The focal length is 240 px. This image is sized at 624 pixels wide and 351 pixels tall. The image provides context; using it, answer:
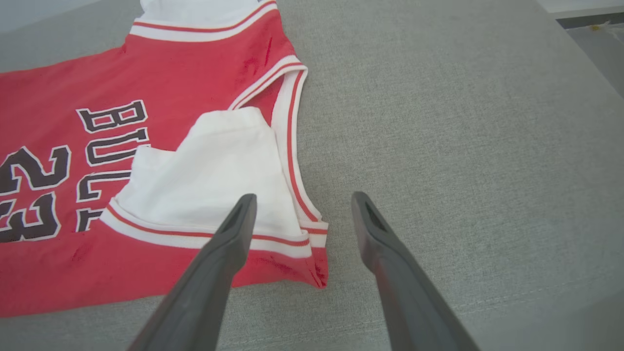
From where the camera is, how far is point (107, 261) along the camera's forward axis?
6.64 inches

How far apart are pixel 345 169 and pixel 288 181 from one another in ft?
0.146

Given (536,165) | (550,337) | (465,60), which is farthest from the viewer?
(465,60)

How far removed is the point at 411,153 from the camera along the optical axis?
18.0cm

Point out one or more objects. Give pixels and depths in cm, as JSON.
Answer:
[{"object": "white sleeve", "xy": [214, 165], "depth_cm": 17.1}, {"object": "garment", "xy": [171, 64], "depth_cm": 21.9}]

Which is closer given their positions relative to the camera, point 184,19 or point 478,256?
point 478,256

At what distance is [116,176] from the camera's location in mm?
188

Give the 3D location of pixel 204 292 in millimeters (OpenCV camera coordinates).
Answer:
(-30, 27, 64)

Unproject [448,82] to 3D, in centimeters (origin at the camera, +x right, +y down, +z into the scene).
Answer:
(11.4, -9.5, 19.8)

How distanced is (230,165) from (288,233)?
2.58 inches

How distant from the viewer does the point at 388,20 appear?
0.753 feet

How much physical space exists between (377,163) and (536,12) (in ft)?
0.844

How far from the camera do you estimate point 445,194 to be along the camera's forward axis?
0.170m

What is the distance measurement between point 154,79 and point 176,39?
0.045 meters

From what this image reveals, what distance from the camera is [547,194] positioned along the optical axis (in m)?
0.166

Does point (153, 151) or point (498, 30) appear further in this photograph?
point (498, 30)

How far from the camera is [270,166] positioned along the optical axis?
172 mm

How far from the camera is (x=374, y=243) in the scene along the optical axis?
0.081 m
